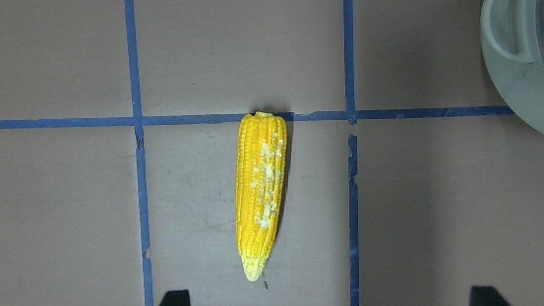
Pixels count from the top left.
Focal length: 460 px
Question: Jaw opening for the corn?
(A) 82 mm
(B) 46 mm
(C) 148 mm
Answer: B

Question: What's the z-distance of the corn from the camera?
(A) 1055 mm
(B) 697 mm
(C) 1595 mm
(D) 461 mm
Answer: D

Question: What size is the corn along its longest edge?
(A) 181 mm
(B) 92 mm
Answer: A

